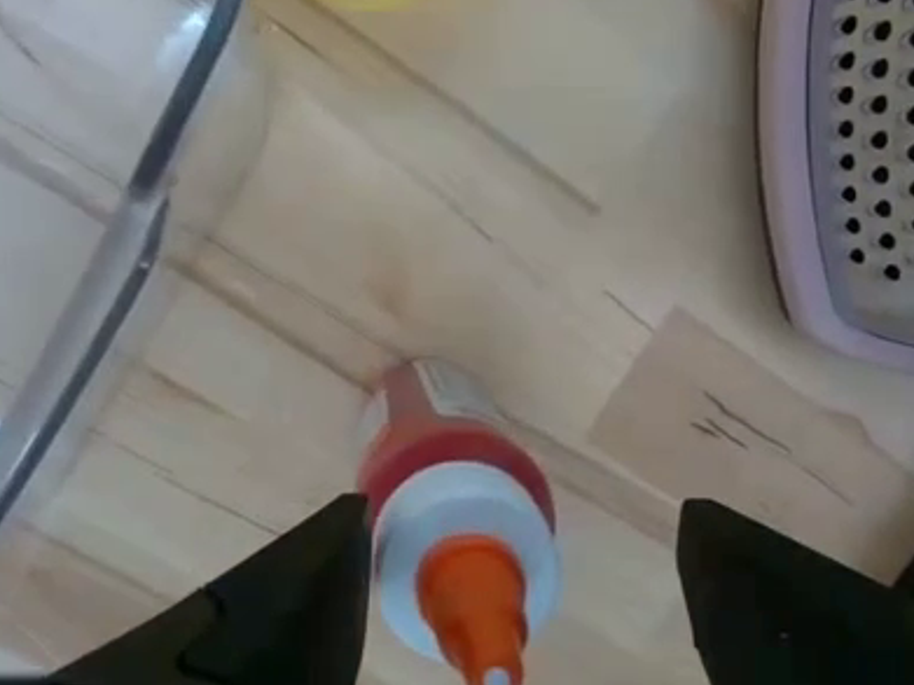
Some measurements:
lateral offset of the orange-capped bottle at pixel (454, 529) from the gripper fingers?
left 0.011 m
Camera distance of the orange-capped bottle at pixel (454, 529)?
0.107 m
